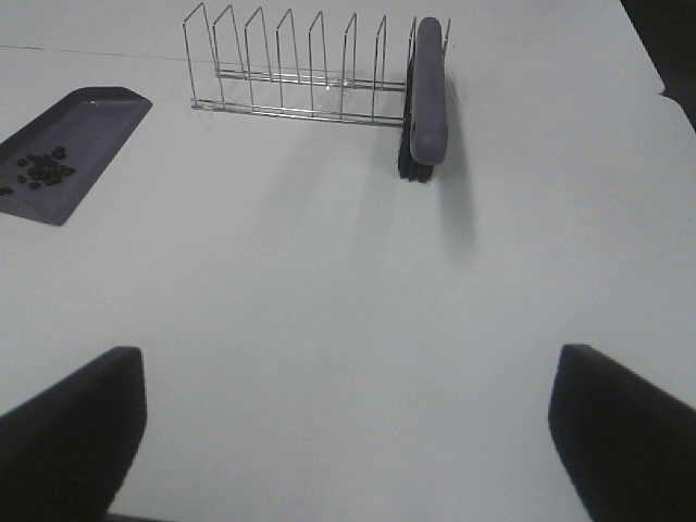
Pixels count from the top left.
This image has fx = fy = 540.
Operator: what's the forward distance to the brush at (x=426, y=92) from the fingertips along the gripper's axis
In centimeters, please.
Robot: 36.5
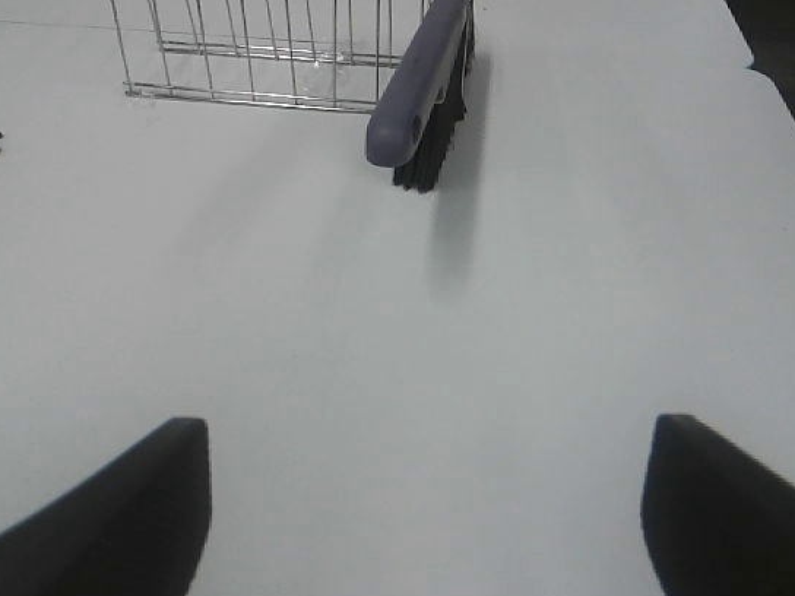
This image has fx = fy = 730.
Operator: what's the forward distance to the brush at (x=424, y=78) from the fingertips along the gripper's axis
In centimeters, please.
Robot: 35.7
